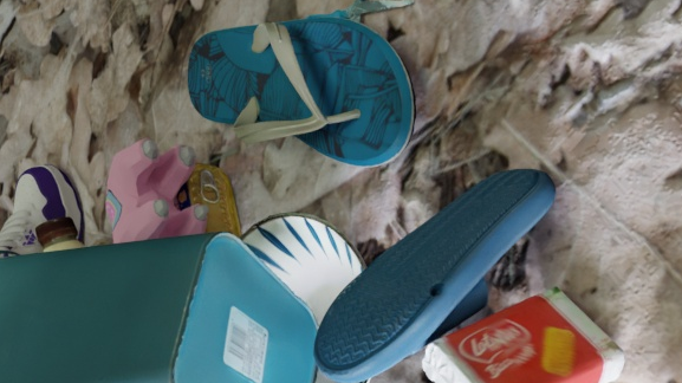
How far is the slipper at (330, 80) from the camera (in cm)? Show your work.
Edges: (190, 49), (414, 120)
Physical size across the view: about 20.3 cm
Size in pixels = sqrt((414 - 190)^2 + (120 - 49)^2) = 235 px
Focal length: about 1080 px
Depth = focal length * physical size / size in pixels = 1080 * 20.3 / 235 = 93.3 cm
